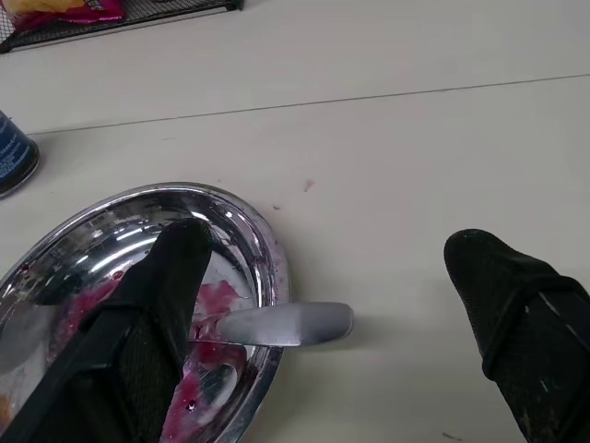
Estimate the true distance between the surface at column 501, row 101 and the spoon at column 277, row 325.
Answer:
Around 19.3 cm.
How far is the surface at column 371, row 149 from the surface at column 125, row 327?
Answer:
Around 17.8 cm.
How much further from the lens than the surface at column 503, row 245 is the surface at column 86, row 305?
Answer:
Around 9.9 cm.
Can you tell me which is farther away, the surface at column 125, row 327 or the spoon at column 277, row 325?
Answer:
The spoon at column 277, row 325.
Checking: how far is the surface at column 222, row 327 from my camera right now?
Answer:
Around 13.0 cm.
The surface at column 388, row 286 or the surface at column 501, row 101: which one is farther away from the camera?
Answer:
The surface at column 501, row 101.
